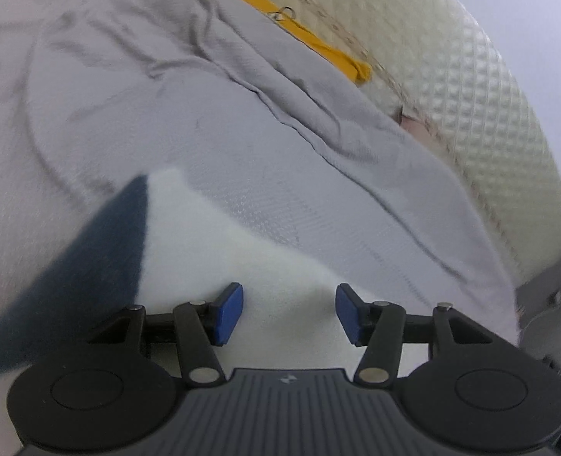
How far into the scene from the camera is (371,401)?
0.05m

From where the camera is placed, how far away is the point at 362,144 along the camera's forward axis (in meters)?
0.54

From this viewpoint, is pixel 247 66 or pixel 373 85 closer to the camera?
pixel 247 66

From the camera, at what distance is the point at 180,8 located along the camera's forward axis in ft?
1.13

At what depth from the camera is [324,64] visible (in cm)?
48.9

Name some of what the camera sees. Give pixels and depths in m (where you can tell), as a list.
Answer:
- grey bed sheet (136, 97): 0.229 m
- white fleece garment (221, 258)
- yellow strip (329, 51): 0.660 m

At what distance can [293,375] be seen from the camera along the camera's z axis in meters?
0.06

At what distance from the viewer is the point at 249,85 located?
422 millimetres

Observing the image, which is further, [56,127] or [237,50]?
[237,50]

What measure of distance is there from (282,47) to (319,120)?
0.515 feet

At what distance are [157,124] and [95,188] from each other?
0.316ft

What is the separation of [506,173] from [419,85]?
0.47 meters

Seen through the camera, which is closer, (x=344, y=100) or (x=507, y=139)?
(x=344, y=100)

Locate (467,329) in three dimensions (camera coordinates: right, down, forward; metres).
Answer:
(0.061, 0.033, 0.076)

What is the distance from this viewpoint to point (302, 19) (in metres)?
0.69

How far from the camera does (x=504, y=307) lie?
0.72m

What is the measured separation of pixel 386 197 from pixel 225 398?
54.4cm

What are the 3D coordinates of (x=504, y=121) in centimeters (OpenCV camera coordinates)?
(75.2, -35.6, 70.1)
